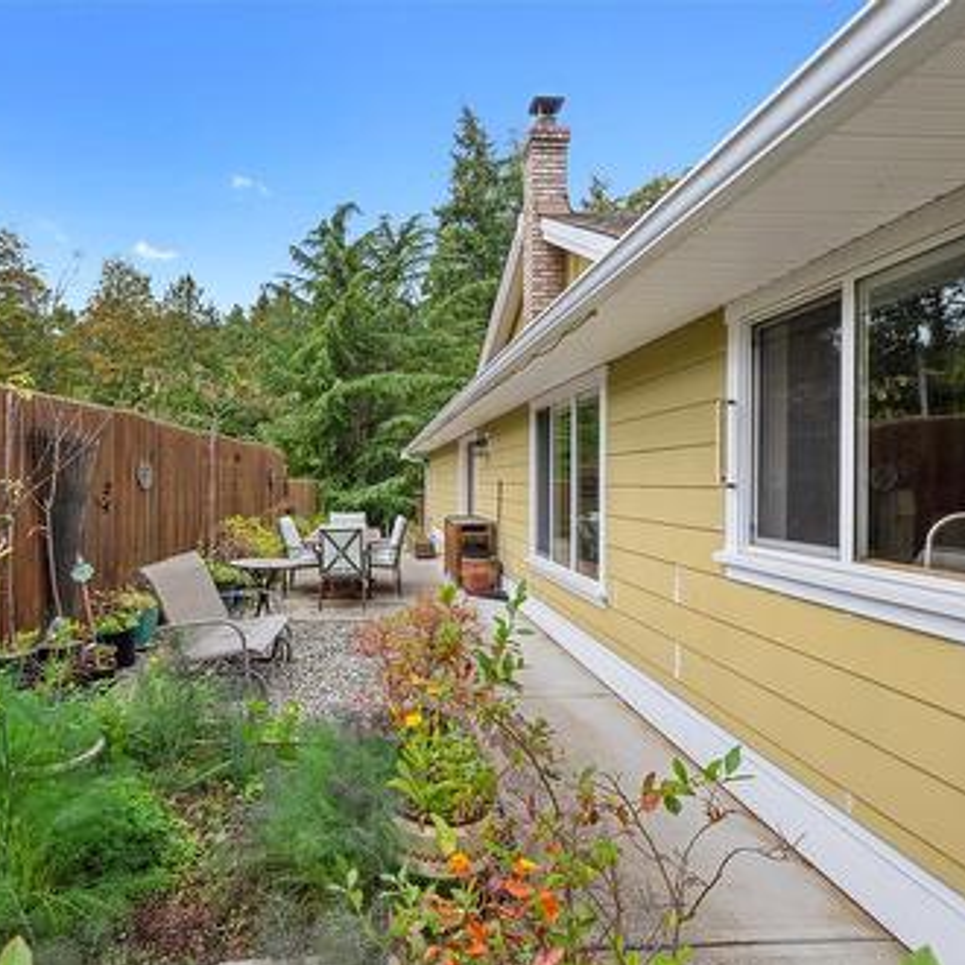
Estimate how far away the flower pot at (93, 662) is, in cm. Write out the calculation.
Opposite edges: (74, 667), (118, 667)
Physical size ≈ 28.1 cm
Apparent size = 118 - 74 = 44 px
Focal length ≈ 800 px
Distance from the camera = focal length · physical size / apparent size = 800 · 28.1 / 44 = 510.9 cm
